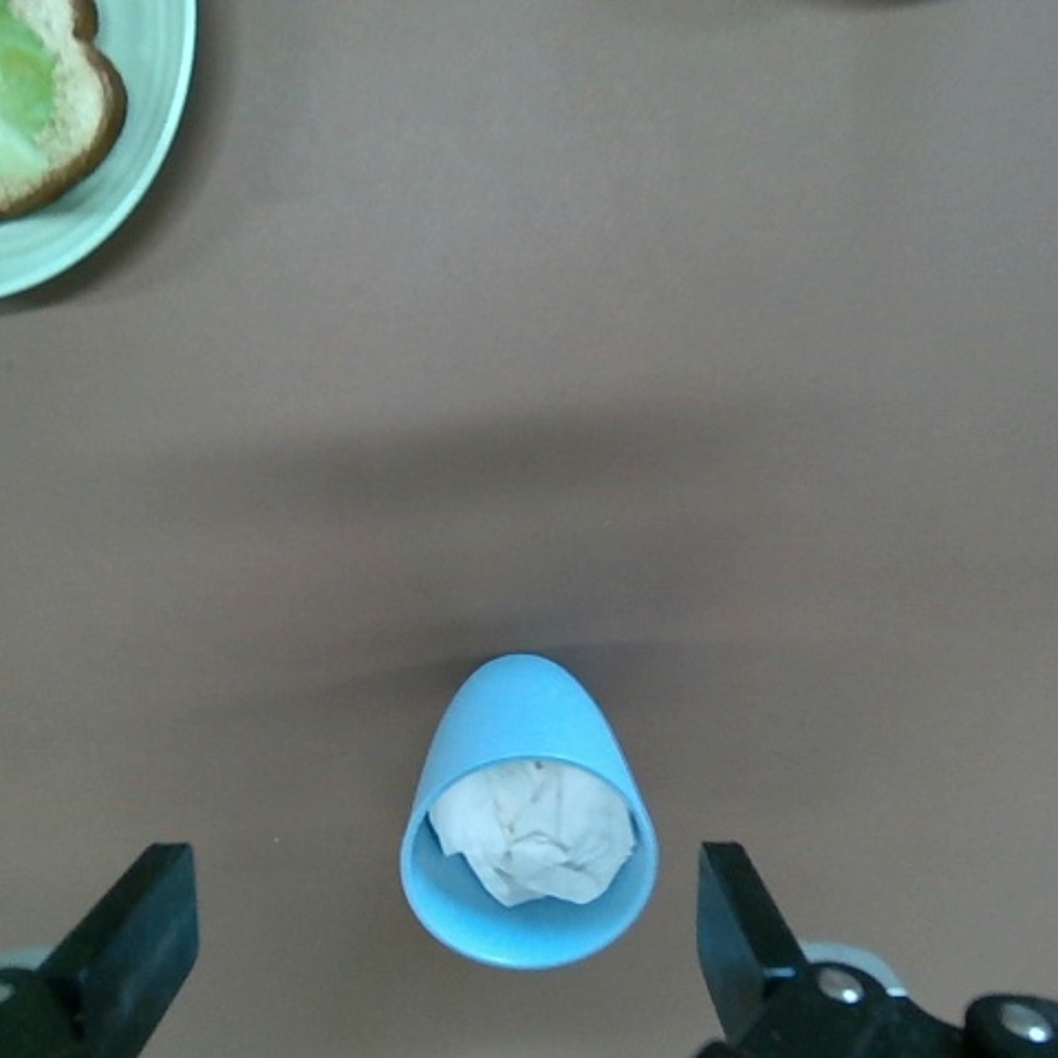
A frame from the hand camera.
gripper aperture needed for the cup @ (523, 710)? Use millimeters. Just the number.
76
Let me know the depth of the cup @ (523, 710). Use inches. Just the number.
11.3
